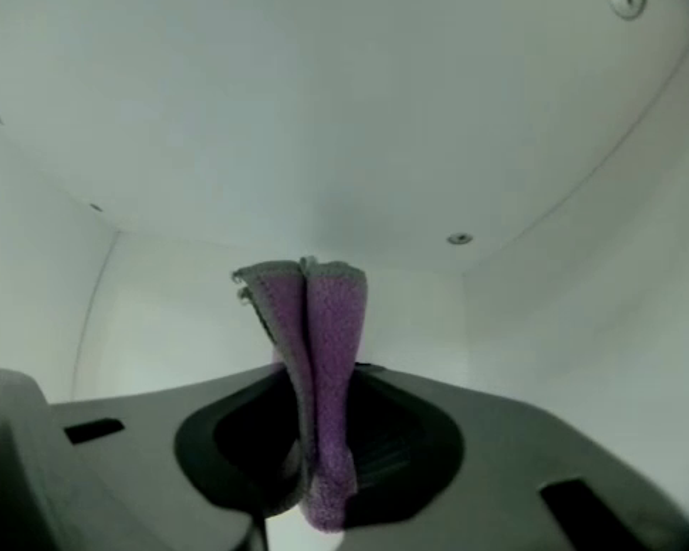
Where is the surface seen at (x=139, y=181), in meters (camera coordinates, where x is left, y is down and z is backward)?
(0.149, -0.068, -0.107)

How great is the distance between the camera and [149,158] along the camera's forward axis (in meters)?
0.089

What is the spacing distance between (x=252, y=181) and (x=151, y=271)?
0.165m

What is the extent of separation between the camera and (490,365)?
12.3cm

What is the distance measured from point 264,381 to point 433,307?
13.9 centimetres

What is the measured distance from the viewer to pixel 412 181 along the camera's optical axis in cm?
10.3

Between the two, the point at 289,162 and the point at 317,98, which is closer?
the point at 317,98

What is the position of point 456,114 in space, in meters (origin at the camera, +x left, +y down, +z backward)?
(-0.045, -0.060, -0.065)

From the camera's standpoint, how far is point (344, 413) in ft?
0.303

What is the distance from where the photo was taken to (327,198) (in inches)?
4.80

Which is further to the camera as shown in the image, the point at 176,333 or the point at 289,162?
the point at 176,333

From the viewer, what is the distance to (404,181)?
0.341ft

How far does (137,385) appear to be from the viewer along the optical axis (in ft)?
0.448

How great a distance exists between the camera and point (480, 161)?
0.277 ft

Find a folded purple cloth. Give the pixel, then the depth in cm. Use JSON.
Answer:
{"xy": [321, 337], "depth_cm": 9.2}

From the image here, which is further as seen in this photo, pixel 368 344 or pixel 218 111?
pixel 368 344

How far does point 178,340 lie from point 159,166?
143 millimetres

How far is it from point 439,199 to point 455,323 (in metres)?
0.101
